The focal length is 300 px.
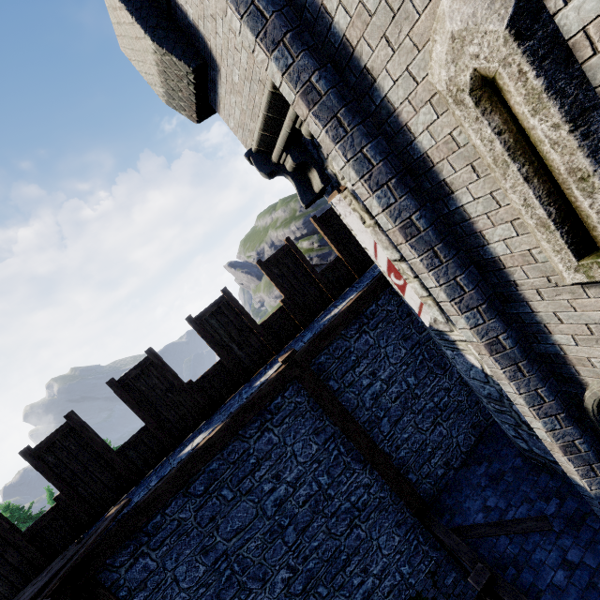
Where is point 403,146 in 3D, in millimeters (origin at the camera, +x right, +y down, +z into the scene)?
(1226, -1814, 3551)

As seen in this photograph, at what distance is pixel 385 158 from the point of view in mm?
3549

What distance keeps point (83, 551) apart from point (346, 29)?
8.07m

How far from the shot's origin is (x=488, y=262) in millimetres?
3736

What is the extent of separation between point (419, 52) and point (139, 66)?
16.8 feet

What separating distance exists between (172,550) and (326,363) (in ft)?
14.8

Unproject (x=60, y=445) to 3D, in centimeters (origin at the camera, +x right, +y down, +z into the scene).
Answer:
(-479, 291, 600)

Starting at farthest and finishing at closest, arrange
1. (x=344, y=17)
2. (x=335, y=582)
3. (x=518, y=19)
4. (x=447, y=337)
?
1. (x=335, y=582)
2. (x=447, y=337)
3. (x=344, y=17)
4. (x=518, y=19)

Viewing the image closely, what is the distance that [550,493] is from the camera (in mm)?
5758

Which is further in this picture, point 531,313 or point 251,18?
point 531,313

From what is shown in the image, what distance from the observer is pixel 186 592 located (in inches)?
220

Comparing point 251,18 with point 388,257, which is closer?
point 251,18

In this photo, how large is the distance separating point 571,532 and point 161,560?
7222mm

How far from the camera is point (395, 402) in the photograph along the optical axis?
23.1ft

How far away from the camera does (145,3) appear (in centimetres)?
441

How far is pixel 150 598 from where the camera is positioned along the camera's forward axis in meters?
5.41

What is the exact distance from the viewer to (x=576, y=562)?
4812 mm

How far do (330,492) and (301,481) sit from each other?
2.41 ft

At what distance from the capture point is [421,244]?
148 inches

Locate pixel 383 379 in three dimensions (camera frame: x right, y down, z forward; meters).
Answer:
(1.96, 1.85, 7.01)

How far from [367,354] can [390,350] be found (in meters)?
0.60

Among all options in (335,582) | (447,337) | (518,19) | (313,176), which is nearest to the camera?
(518,19)
